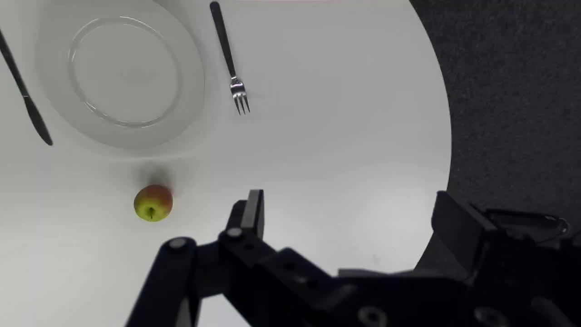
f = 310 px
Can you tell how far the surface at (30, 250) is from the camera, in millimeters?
626 mm

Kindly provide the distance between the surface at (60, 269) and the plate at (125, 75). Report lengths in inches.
17.5 in

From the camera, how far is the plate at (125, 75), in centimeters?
52.2 cm

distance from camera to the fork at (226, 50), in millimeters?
533 mm

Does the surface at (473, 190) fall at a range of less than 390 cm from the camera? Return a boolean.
true

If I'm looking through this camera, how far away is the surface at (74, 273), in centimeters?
66.4 cm

